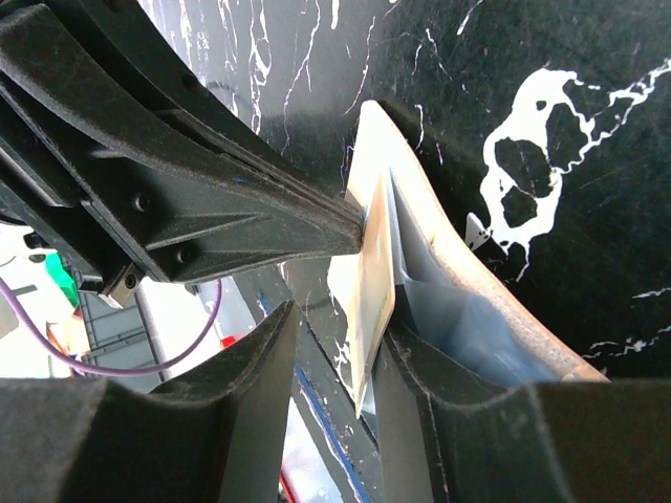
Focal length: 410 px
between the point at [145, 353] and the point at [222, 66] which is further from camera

The point at [145, 353]

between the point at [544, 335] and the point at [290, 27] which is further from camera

The point at [290, 27]

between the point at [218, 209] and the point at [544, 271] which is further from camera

The point at [218, 209]

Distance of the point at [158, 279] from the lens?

Approx. 16.8 cm

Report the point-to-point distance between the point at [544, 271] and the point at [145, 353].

Approx. 250.2 cm

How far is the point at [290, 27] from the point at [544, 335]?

Approx. 15.2 cm

